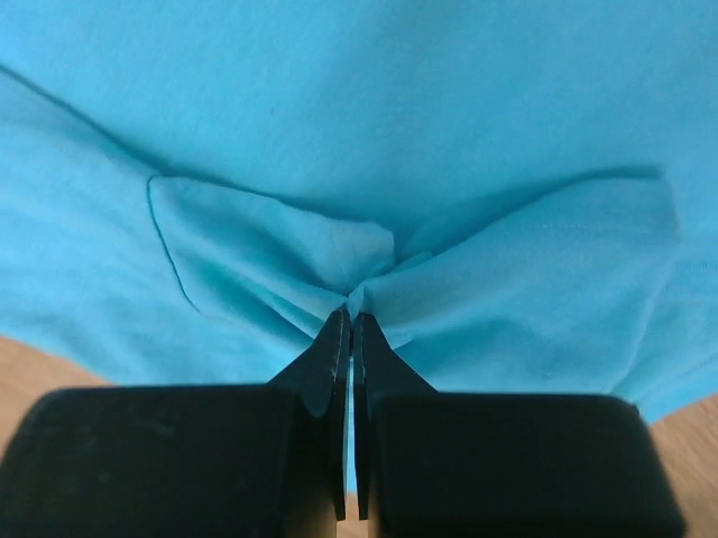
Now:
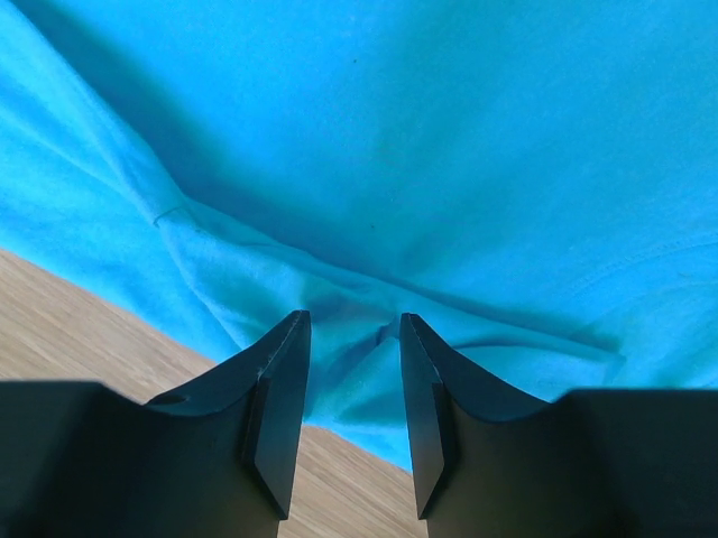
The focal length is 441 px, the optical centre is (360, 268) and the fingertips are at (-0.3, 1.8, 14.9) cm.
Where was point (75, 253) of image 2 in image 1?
[7, 308]
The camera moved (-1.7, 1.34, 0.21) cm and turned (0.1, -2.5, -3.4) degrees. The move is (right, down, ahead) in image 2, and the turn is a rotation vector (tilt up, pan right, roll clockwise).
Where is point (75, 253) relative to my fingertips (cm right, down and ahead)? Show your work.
Match in image 1: (7, 308)
Lens distortion: small
Without the rotation = (7, 308) rotated by (-0.1, 2.5, 3.4) degrees = (36, 288)
Disparity in x = 36 - 75 = -39 px
Pixels from centre = 36 - 360 = -324 px
Depth = (focal length * move right - pixels from centre * move ahead) / disparity = (441 * (-1.7) - (-324) * 0.21) / (-39) = (-749.7 - (-68.04)) / (-39) = -681.66 / (-39) = 17.5 cm
Right of the camera ≈ -11.5 cm
Down from the camera ≈ -0.6 cm
From the fingertips = (right, down, depth) - fingertips = (-11.5, -0.6, 17.5) - (-0.3, 1.8, 14.9) = (-11.2, -2.4, 2.6) cm
Between the fingers? no
